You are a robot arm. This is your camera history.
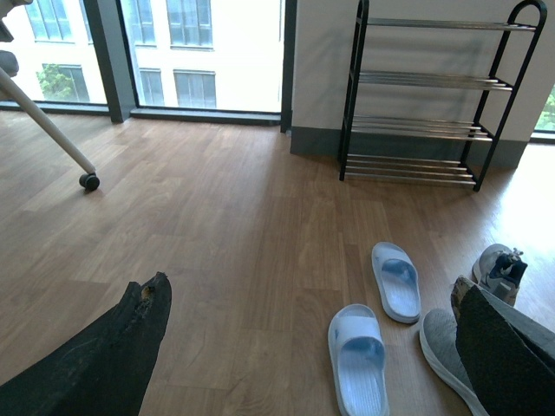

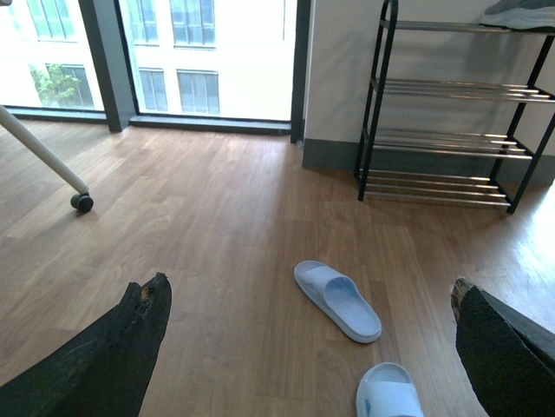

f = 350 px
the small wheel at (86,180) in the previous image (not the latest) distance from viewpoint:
1160 mm.
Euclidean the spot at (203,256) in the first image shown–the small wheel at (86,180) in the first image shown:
572 mm.
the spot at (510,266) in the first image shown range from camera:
733 mm.
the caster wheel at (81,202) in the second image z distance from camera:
1013 mm.
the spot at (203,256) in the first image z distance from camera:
886 mm.
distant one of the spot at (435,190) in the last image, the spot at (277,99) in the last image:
The spot at (277,99) in the last image.
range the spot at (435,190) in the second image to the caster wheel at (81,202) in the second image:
1115 mm.
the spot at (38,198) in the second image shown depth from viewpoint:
1096 mm.
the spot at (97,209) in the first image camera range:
1069 mm.
